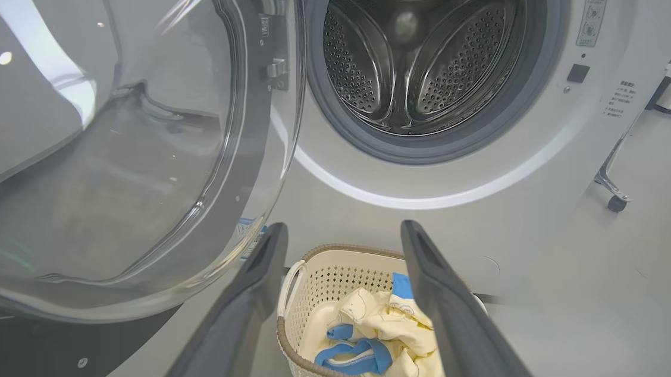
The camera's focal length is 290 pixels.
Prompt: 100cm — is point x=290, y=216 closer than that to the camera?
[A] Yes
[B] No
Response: [A]

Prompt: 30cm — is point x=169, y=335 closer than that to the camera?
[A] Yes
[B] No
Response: [B]

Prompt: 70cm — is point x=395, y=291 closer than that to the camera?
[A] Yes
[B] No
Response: [A]

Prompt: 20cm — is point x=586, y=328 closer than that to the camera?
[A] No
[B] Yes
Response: [A]

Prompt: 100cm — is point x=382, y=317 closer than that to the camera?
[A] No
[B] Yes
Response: [B]

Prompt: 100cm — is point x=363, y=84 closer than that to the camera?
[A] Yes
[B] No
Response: [A]

